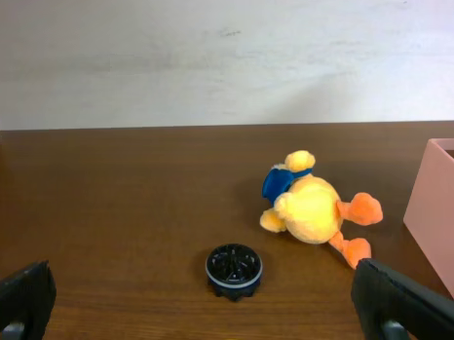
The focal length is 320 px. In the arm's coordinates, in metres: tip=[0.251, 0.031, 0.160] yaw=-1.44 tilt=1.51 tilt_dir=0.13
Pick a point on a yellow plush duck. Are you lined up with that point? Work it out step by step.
Yellow plush duck: at (309, 211)
Going straight down, the gripper lands: below the picture
Offset right in the picture ≈ 0.093 m
Offset up in the picture ≈ 0.177 m
Picture right, in the arm's axes = (cos(yaw), sin(yaw)) = (cos(-1.44), sin(-1.44)) = (0.130, -0.991)
Picture up, in the arm's axes = (-sin(yaw), cos(yaw)) = (0.991, 0.130)
Move = offset right · picture right + offset up · picture up = 0.093 · (0.130, -0.991) + 0.177 · (0.991, 0.130) = (0.187, -0.069) m
Target = tip + move = (0.251, 0.031) + (0.187, -0.069) = (0.438, -0.038) m
Length of the move = √(0.187² + (-0.069)²) = 0.199 m
Lined up (within 0.02 m)? 0.199 ≥ 0.02, so no
